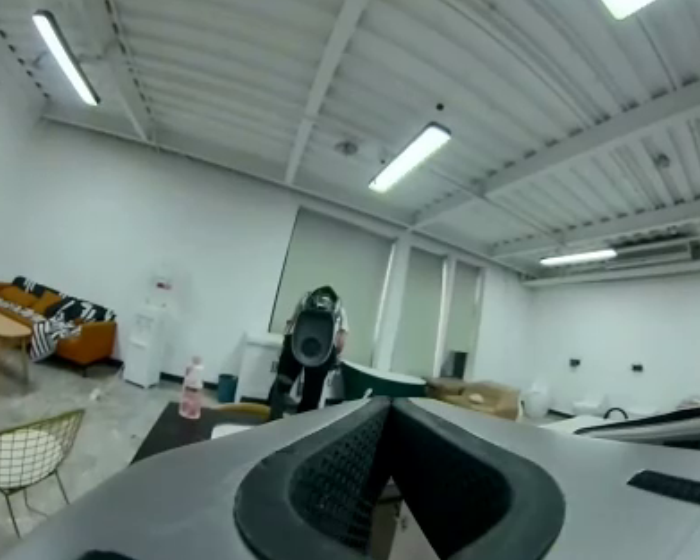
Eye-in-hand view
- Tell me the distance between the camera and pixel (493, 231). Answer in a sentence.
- From where the picture was taken, pixel (493, 231) is about 3.70 m away.
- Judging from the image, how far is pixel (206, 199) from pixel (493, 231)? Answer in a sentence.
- As the crow flies, pixel (206, 199) to pixel (493, 231) is 3.99 m.
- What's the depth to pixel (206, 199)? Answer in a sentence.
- In camera coordinates, pixel (206, 199) has a depth of 3.10 m.
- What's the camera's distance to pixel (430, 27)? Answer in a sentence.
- Seen from the camera, pixel (430, 27) lies at a depth of 1.14 m.
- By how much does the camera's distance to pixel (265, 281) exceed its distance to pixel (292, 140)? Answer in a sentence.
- The camera's distance to pixel (265, 281) is greater than its distance to pixel (292, 140) by 0.68 m.
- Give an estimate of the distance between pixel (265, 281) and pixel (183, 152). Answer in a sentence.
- A string stretched from pixel (265, 281) to pixel (183, 152) would measure 1.88 m.
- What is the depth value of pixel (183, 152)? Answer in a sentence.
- The distance from the camera to pixel (183, 152) is 2.86 m.
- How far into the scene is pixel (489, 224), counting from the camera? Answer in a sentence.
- The camera depth at pixel (489, 224) is 3.51 m.
